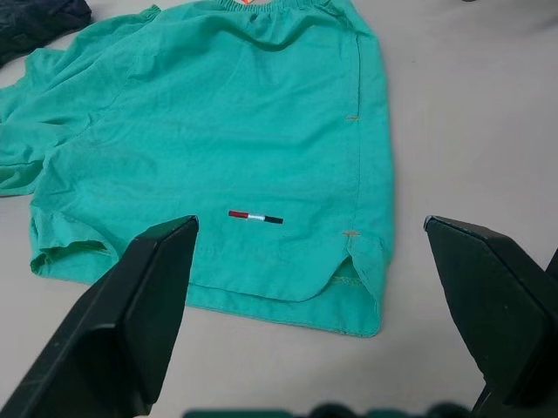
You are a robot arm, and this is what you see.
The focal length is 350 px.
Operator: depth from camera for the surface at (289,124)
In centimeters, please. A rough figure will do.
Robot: It's roughly 26 centimeters from the lens.
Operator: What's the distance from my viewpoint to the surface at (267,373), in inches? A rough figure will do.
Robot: Somewhere near 7 inches.
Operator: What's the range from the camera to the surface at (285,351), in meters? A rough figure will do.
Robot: Estimated at 0.18 meters.
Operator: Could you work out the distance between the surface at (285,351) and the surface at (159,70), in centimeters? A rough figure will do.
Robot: My estimate is 28 centimeters.
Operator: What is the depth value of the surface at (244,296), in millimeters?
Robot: I'd say 199 millimeters.
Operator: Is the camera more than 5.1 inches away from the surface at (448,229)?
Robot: No.
